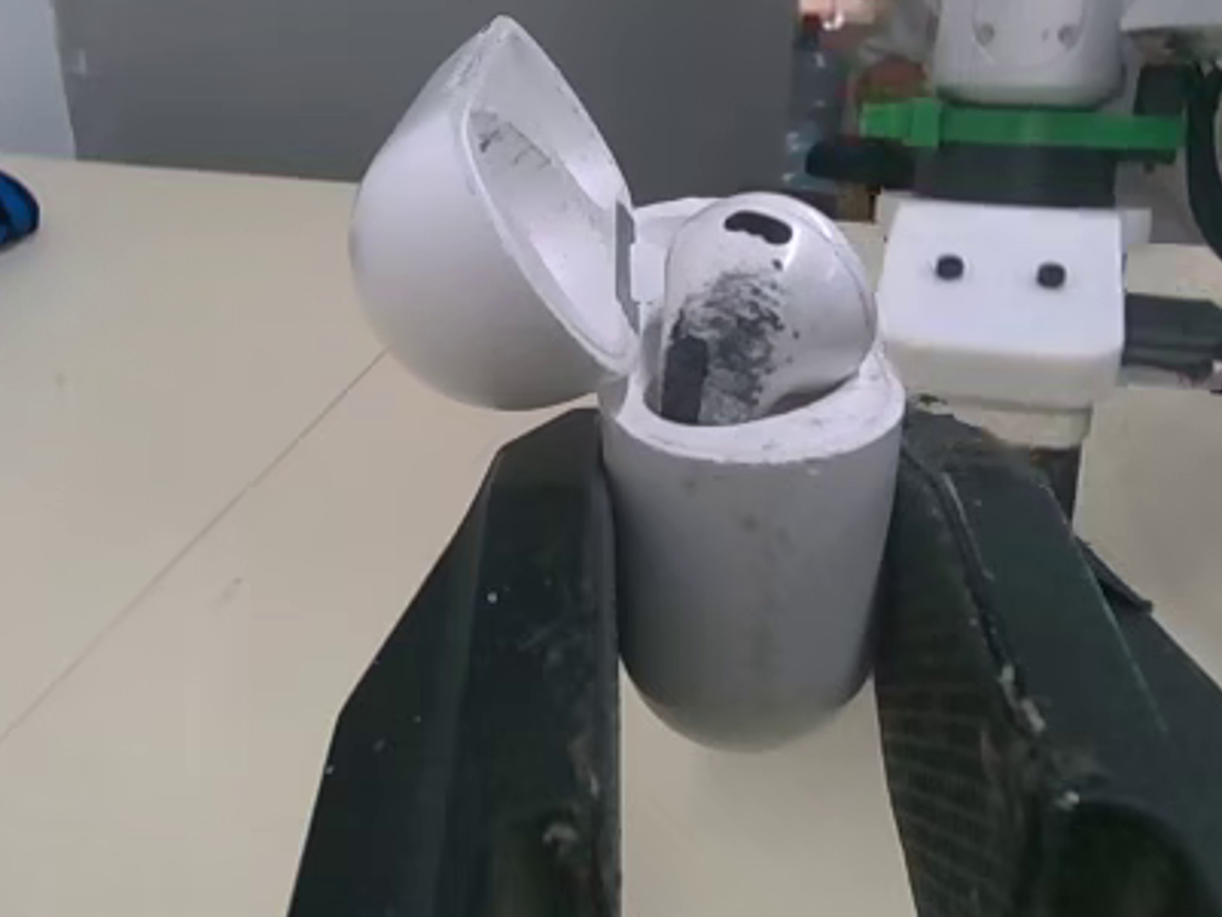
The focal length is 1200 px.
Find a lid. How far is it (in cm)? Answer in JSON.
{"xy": [495, 211], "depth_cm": 7.5}
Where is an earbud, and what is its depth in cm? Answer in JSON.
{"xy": [766, 309], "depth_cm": 7.6}
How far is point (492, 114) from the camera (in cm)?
8.0
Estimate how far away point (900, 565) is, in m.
0.077
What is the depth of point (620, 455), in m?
0.076
